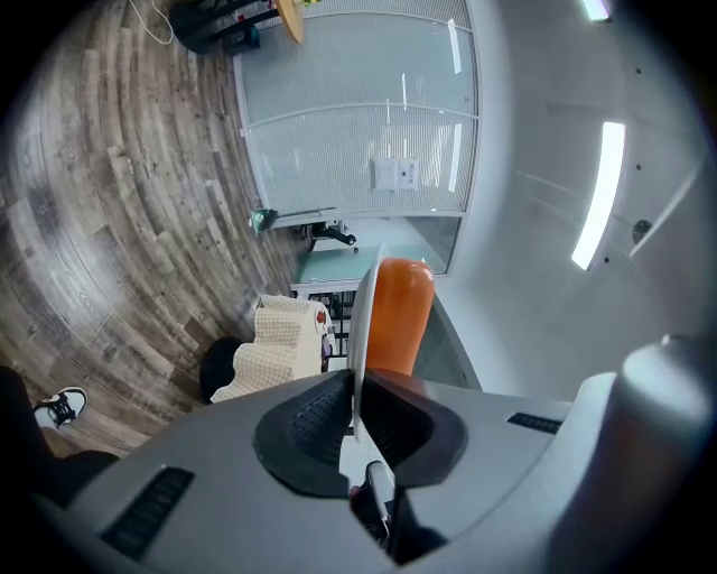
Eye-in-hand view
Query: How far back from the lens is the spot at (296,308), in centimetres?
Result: Roughly 81 cm
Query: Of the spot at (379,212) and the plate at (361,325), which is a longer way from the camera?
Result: The spot at (379,212)
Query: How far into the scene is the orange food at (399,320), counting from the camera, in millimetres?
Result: Roughly 108 mm
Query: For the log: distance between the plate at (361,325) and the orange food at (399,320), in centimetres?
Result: Roughly 3 cm
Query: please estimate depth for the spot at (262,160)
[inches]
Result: Roughly 48 in
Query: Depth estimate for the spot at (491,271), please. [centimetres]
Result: Roughly 209 cm
